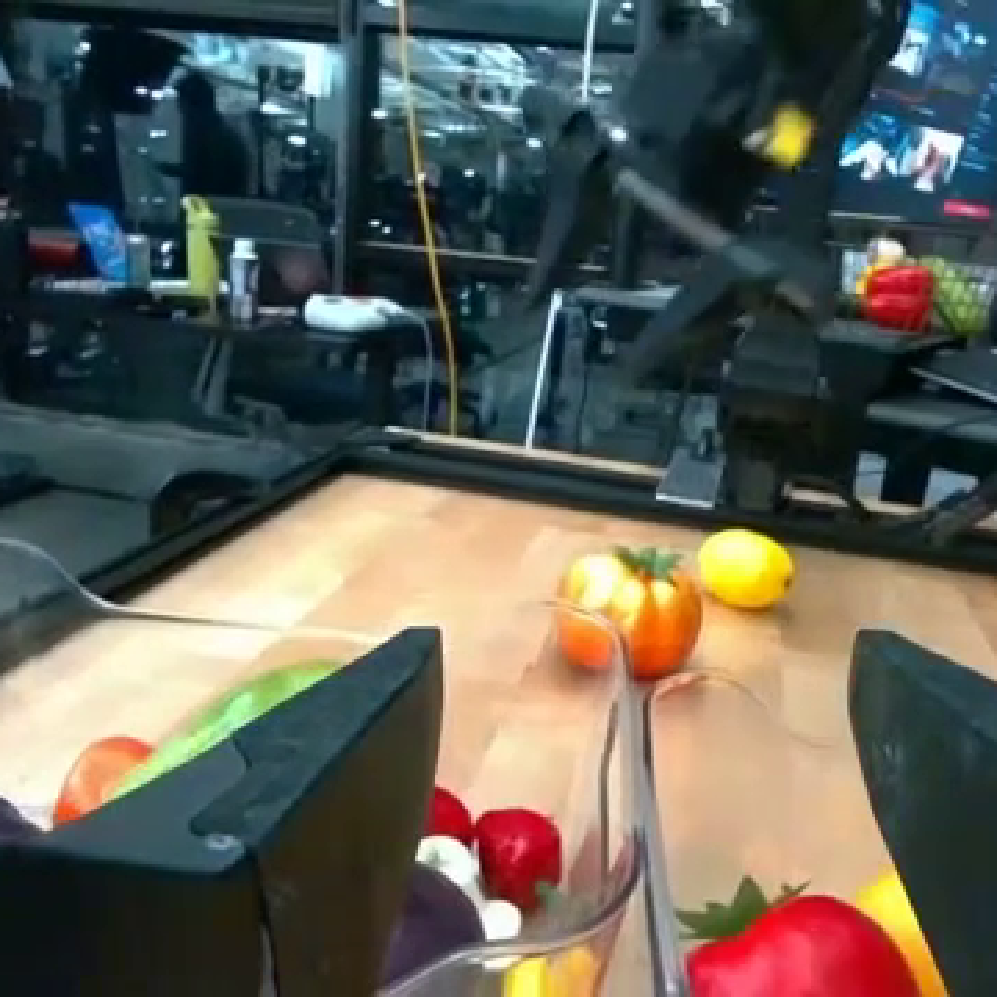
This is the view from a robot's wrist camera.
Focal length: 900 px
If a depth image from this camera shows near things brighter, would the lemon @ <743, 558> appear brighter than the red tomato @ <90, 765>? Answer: no
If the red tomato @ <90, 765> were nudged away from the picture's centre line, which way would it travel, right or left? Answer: left
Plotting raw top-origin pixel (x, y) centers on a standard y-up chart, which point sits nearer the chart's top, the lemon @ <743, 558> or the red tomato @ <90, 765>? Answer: the red tomato
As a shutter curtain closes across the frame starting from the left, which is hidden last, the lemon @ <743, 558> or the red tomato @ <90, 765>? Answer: the lemon
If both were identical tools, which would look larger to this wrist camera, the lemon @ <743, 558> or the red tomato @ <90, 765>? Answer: the red tomato
